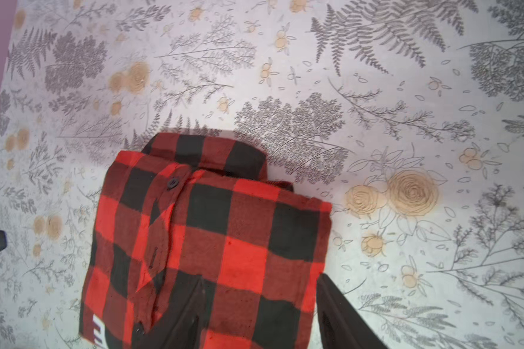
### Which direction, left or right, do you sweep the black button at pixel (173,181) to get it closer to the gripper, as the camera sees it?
Right

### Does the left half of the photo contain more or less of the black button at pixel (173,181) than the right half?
More

